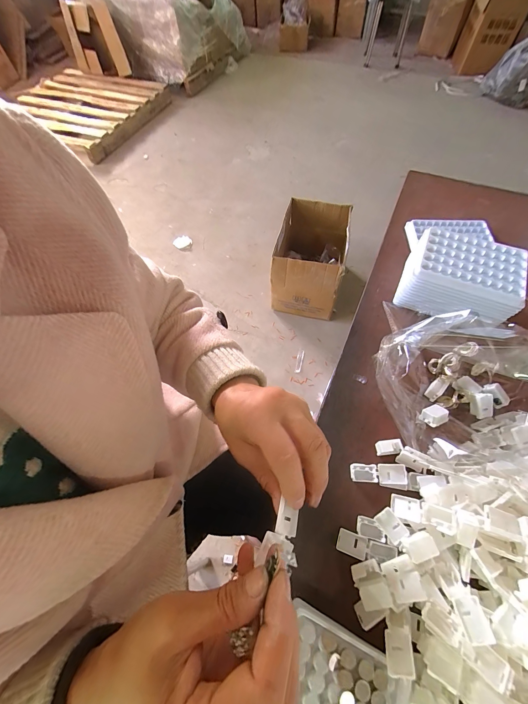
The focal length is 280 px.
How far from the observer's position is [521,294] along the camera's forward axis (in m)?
0.319

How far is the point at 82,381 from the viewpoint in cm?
19.0

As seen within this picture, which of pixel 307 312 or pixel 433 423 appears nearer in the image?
pixel 433 423

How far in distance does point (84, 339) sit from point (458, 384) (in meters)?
0.392

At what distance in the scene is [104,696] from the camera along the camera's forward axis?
14.2cm

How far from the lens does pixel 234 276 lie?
1.382 m

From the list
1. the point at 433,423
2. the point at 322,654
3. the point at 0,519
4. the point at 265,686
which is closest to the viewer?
the point at 265,686

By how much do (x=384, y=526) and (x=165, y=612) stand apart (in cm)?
20.8

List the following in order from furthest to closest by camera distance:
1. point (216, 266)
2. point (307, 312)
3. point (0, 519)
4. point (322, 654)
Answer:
1. point (216, 266)
2. point (307, 312)
3. point (322, 654)
4. point (0, 519)

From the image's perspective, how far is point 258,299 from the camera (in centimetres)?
131.4

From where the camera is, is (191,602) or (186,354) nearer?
(191,602)

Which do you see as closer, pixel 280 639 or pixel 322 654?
pixel 280 639

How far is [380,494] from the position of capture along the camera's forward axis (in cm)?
29.3

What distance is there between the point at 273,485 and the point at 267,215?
5.467 feet

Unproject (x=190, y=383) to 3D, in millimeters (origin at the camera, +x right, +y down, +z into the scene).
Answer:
(-75, 32, 285)

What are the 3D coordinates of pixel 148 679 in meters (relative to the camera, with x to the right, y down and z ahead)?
(-0.057, 0.160, 0.135)

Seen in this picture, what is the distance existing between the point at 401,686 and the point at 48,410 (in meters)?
0.324

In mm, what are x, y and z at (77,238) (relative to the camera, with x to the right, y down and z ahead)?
(-129, -79, 195)

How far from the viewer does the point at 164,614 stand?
15.1 cm

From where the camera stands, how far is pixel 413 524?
0.269 m

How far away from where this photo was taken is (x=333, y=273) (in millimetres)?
1004

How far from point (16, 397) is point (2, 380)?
0.042 feet
